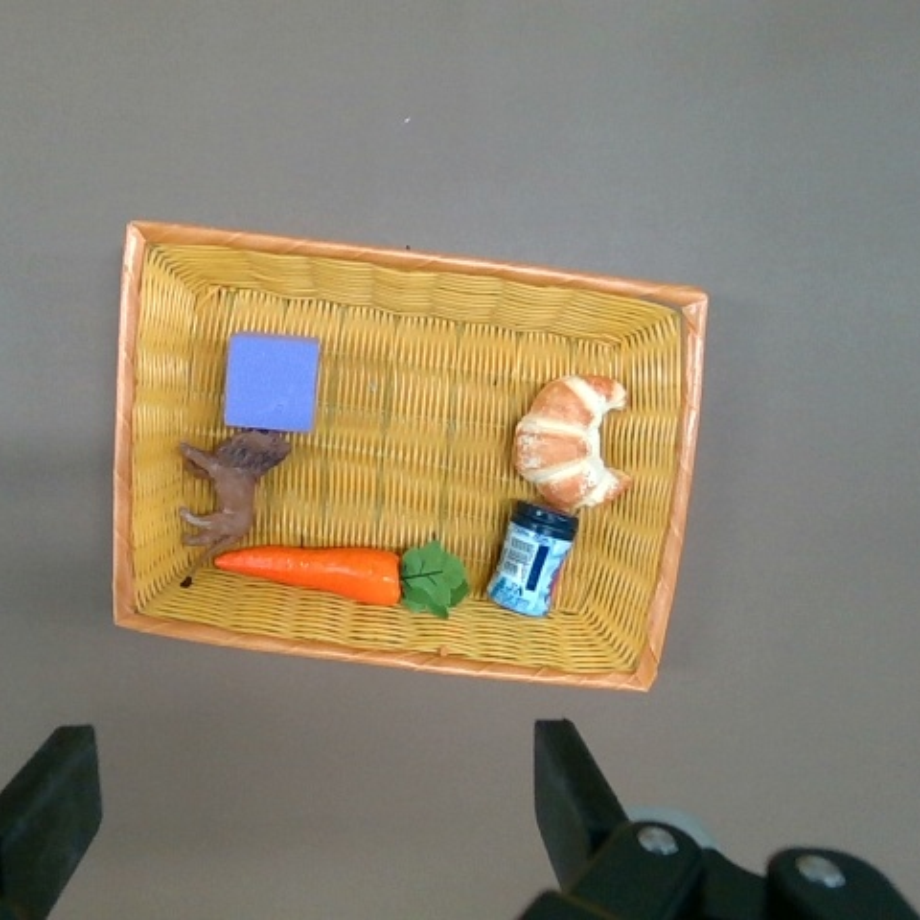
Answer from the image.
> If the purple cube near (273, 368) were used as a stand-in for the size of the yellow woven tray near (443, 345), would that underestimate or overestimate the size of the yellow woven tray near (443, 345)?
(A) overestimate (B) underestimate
(B) underestimate
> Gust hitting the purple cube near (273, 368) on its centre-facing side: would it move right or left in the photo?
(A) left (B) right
(A) left
